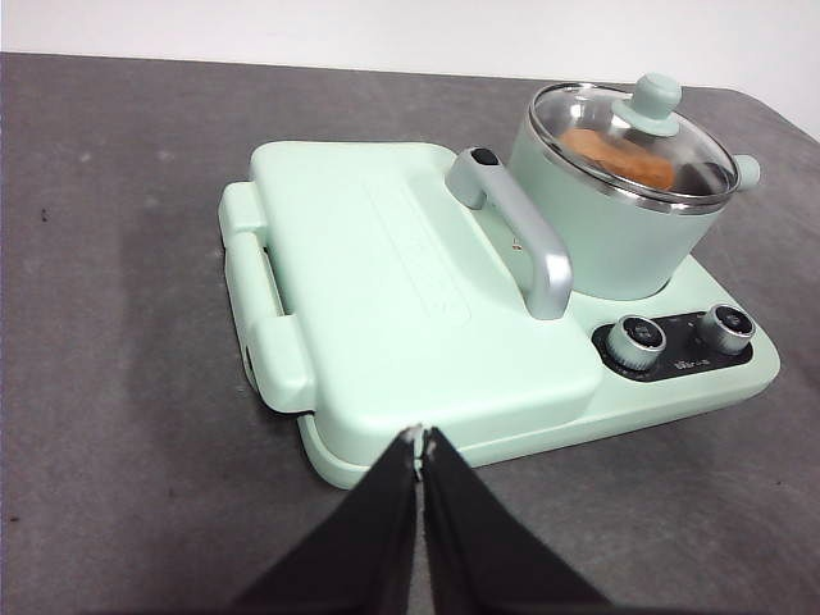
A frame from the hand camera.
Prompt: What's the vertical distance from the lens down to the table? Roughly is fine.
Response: Roughly 31 cm

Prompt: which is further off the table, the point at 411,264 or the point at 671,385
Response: The point at 411,264

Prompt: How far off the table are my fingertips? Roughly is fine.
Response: Roughly 21 cm

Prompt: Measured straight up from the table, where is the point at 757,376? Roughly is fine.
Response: Roughly 6 cm

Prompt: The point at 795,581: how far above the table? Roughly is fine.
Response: Roughly 0 cm

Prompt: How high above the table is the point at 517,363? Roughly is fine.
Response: Roughly 9 cm

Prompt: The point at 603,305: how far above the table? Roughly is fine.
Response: Roughly 6 cm

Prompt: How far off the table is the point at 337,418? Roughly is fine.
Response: Roughly 8 cm

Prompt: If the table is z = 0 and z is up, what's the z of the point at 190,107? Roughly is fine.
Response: Roughly 0 cm

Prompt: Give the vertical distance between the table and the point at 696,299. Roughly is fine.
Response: Roughly 6 cm

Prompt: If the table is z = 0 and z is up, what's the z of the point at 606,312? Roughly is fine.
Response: Roughly 6 cm

